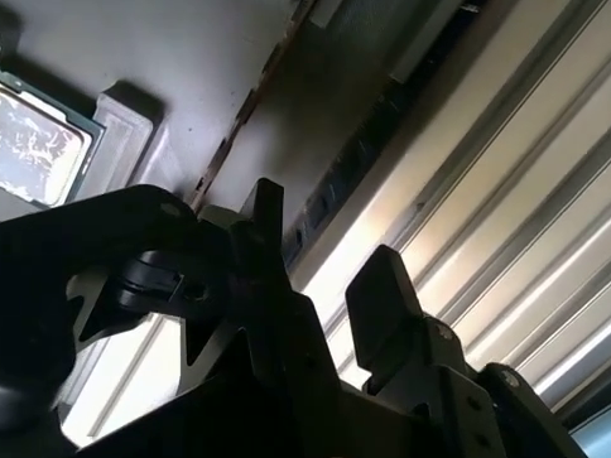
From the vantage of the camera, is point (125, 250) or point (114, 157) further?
point (114, 157)

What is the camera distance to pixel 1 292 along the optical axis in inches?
2.81

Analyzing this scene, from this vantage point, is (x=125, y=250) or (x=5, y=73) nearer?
(x=125, y=250)

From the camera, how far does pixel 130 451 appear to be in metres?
0.063

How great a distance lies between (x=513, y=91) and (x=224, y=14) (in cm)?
9.4

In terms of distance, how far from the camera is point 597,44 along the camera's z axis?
158 millimetres

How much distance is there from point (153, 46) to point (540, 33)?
0.389ft

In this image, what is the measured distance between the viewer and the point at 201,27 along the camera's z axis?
5.85 inches

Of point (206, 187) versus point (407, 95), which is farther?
point (206, 187)

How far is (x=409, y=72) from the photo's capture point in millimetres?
137

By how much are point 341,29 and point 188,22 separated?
0.045 m

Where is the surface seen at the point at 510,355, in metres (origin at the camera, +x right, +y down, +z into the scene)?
(0.089, 0.055, 0.213)

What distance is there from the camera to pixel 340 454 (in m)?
0.065

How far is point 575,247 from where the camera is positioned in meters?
0.190

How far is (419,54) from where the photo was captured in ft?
0.442

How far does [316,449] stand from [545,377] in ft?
0.628

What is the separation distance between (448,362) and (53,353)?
7.7 cm

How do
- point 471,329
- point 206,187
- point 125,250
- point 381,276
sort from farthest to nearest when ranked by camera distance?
1. point 471,329
2. point 206,187
3. point 381,276
4. point 125,250

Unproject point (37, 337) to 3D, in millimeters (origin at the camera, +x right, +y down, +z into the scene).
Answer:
(-37, 15, 68)

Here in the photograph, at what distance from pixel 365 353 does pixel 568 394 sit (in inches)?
5.85

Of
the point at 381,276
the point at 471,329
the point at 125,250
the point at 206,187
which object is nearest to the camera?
the point at 125,250

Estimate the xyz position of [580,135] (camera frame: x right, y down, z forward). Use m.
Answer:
(0.093, -0.032, 0.171)

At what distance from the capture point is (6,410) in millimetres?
62
